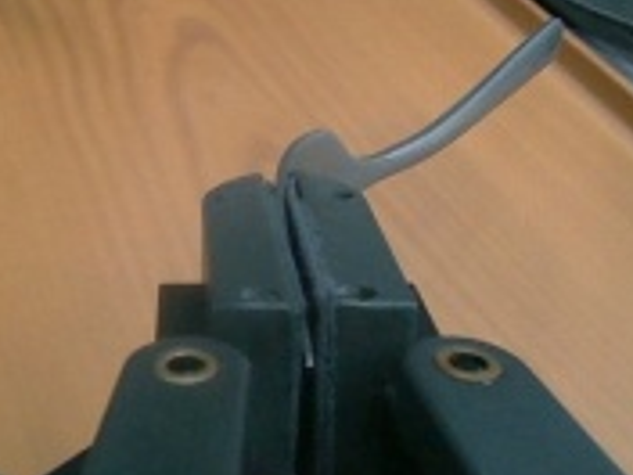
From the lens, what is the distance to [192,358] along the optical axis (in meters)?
0.075

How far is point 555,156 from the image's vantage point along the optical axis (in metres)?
0.271

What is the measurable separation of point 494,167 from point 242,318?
201mm

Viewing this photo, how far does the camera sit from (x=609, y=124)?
0.280 m

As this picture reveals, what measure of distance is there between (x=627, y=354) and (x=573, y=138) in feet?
0.264

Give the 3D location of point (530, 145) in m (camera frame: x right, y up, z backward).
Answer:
(0.071, 0.031, -0.274)

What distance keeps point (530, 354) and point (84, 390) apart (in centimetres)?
12.5

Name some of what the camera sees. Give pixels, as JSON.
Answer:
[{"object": "utensil", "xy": [451, 120]}]

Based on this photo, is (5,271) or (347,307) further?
(5,271)

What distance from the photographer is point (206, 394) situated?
0.228ft

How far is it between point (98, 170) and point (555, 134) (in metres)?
0.157

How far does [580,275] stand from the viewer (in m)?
0.244

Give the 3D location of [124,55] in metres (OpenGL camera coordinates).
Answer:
(-0.077, 0.073, -0.302)

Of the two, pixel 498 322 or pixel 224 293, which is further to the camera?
pixel 498 322

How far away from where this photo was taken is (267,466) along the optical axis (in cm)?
8.3

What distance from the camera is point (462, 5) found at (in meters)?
0.320

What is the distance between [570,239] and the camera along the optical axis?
252mm

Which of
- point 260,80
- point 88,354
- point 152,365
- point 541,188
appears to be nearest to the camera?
point 152,365
